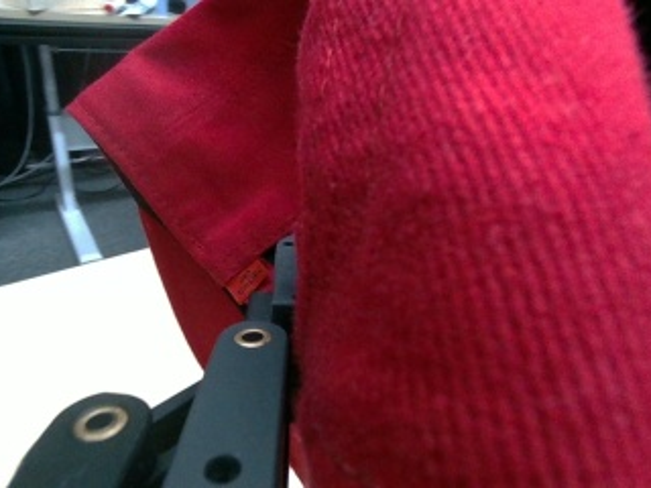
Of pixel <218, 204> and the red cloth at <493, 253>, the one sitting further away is pixel <218, 204>.
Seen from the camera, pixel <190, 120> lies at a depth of 14.9cm.
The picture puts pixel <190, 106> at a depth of 15.0cm.
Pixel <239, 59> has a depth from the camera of 15.5cm.
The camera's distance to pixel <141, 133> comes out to 14.6cm.
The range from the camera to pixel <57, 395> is 40.2cm.
